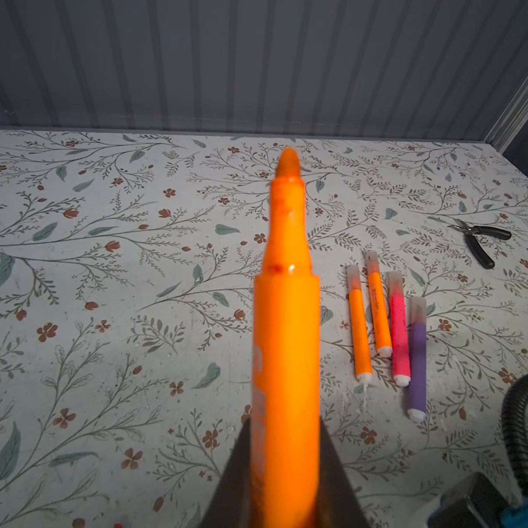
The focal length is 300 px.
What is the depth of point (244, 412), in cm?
25.5
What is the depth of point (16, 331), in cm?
26.5
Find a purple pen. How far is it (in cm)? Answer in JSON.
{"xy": [417, 391], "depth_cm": 27.8}
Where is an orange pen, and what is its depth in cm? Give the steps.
Position in the image: (285, 367)
Opposite edges: (253, 338), (319, 338)
Apparent span = 319 - 253 = 66 px
True span ~ 1.4 cm
Distance = focal length * true span / apparent span = 300 * 1.4 / 66 = 6.4 cm
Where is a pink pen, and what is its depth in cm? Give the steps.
Position in the image: (393, 277)
Opposite edges: (394, 271), (402, 386)
Apparent span = sqrt((402 - 394)**2 + (386 - 271)**2) = 115 px
True span ~ 13.2 cm
Distance = focal length * true span / apparent span = 300 * 13.2 / 115 = 34.4 cm
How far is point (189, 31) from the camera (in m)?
0.443
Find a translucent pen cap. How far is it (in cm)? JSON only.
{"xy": [417, 301], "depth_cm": 35.0}
